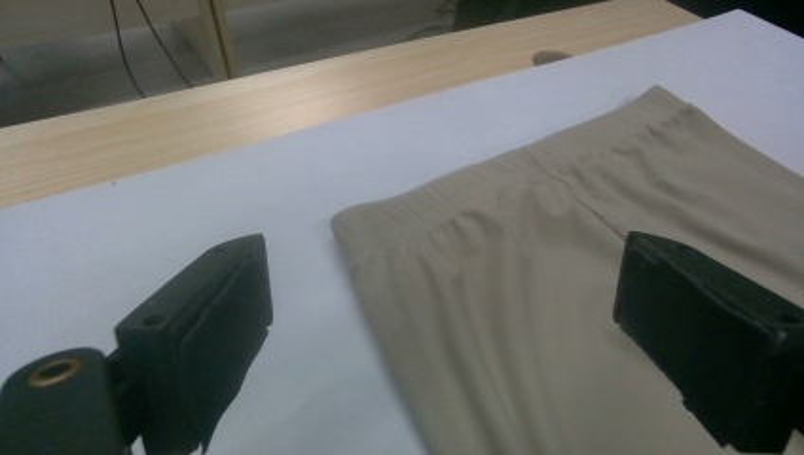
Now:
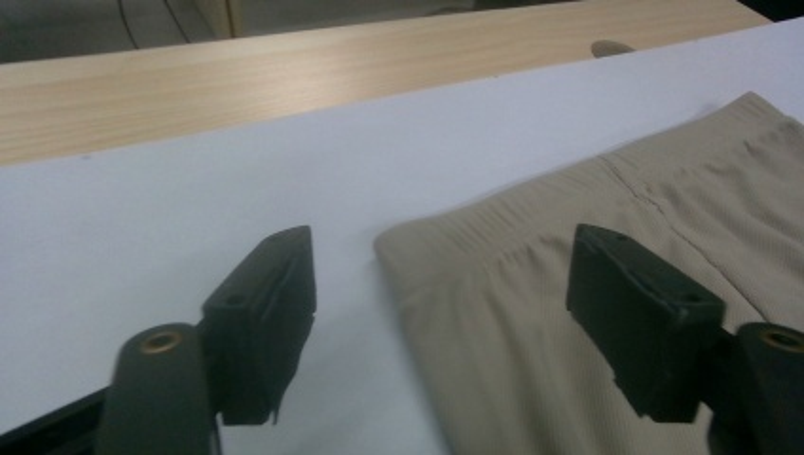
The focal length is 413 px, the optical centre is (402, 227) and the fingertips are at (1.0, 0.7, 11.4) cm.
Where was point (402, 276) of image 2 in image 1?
[350, 245]
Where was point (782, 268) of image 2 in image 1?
[672, 225]
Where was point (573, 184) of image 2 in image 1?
[494, 170]
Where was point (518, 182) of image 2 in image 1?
[450, 172]
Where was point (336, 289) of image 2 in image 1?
[304, 264]
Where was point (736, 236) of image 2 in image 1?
[632, 202]
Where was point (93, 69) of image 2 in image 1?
[113, 116]
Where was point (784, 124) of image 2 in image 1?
[684, 109]
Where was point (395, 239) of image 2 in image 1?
[345, 219]
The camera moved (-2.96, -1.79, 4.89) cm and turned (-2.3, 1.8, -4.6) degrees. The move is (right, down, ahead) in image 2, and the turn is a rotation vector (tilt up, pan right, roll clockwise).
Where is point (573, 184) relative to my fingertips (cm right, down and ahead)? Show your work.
Same point in image 1: (494, 170)
Lens distortion: small
Corrected for the turn = (494, 170) rotated by (2.3, -1.8, 4.6) degrees = (486, 161)
Shift in x = 486 - 573 = -87 px
Pixels from centre = 486 - 402 = 84 px
Depth = (focal length × move right - pixels from centre × move ahead) / shift = (413 × (-2.96) - 84 × 4.89) / (-87) = (-1222.48 - 410.76) / (-87) = -1633.24 / (-87) = 18.8 cm
Right of the camera = (x - centre x) × depth / focal length = (573 - 402) × 18.8 / 413 = 7.8 cm
Down from the camera = (y - centre y) × depth / focal length = (184 - 227) × 18.8 / 413 = -2.0 cm
From the fingertips = (right, down, depth) - fingertips = (7.8, -2.0, 18.8) - (1.0, 0.7, 11.4) = (6.8, -2.7, 7.4) cm
Between the fingers? no
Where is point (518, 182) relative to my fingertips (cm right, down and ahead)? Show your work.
Same point in image 1: (450, 172)
Lens distortion: small
Corrected for the turn = (450, 172) rotated by (2.3, -1.8, 4.6) degrees = (442, 159)
Shift in x = 442 - 518 = -76 px
Pixels from centre = 442 - 402 = 40 px
Depth = (focal length × move right - pixels from centre × move ahead) / shift = (413 × (-2.96) - 40 × 4.89) / (-76) = (-1222.48 - 195.6) / (-76) = -1418.08 / (-76) = 18.7 cm
Right of the camera = (x - centre x) × depth / focal length = (518 - 402) × 18.7 / 413 = 5.3 cm
Down from the camera = (y - centre y) × depth / focal length = (182 - 227) × 18.7 / 413 = -2.0 cm
From the fingertips = (right, down, depth) - fingertips = (5.3, -2.0, 18.7) - (1.0, 0.7, 11.4) = (4.3, -2.7, 7.3) cm
Between the fingers? no
